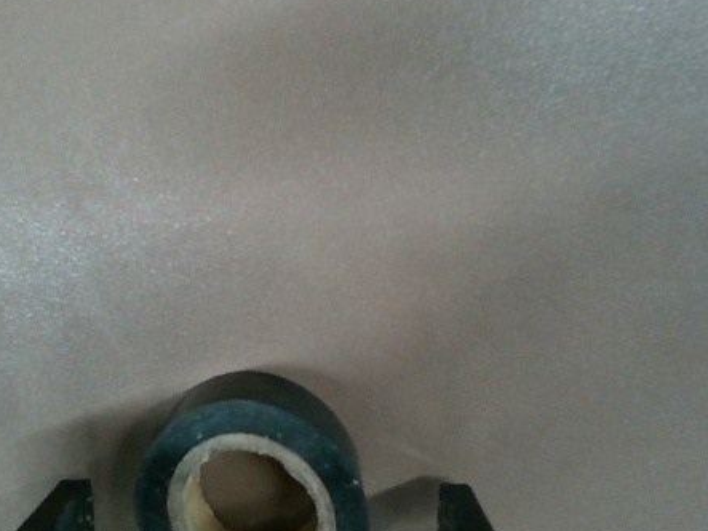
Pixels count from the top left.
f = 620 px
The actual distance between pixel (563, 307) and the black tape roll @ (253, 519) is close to 3 inches.
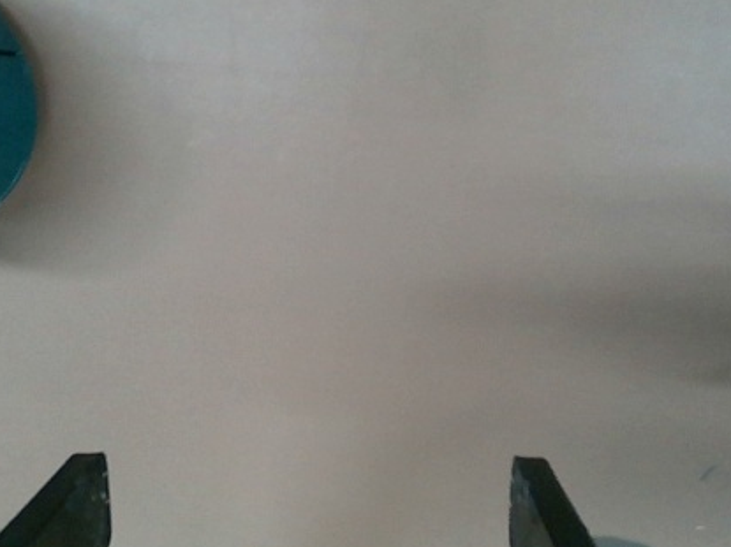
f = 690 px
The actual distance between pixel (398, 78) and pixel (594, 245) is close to 9 inches.
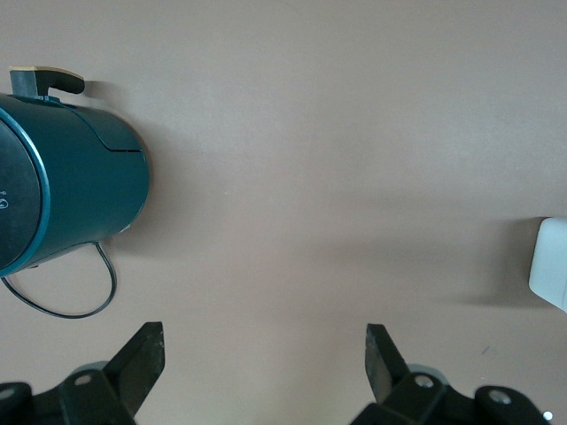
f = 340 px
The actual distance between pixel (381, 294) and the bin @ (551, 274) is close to 11 inches.
